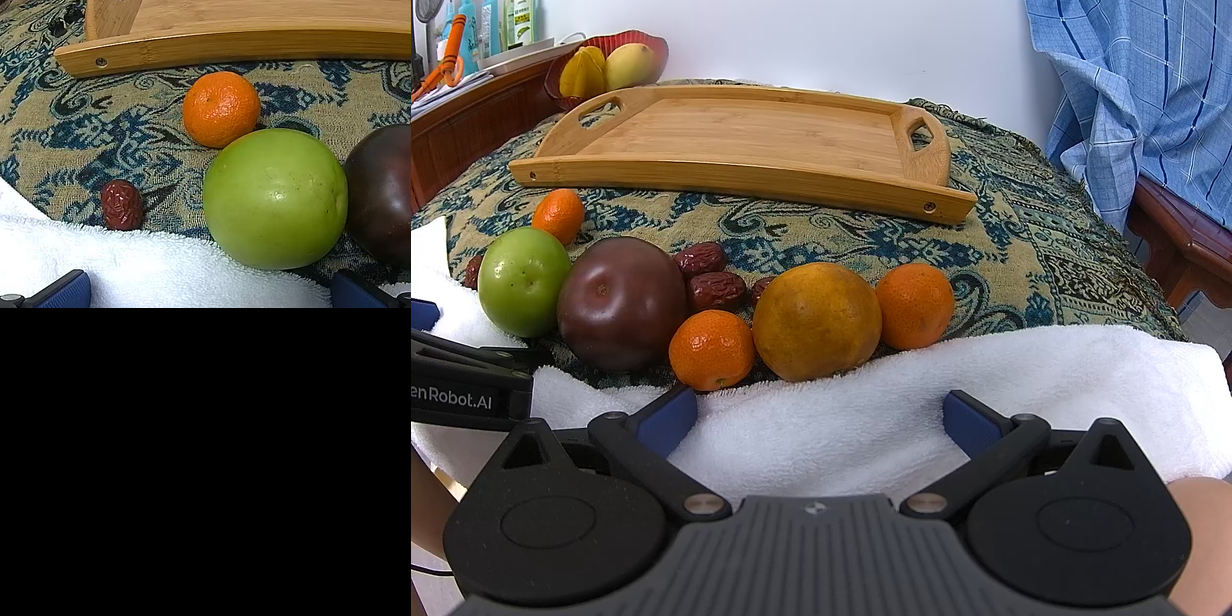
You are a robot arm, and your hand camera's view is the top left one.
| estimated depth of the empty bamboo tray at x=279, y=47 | 8.9 in. |
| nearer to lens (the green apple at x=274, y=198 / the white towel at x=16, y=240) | The green apple. |
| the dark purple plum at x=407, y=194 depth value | 5.3 in. |
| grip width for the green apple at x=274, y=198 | 2.2 in. |
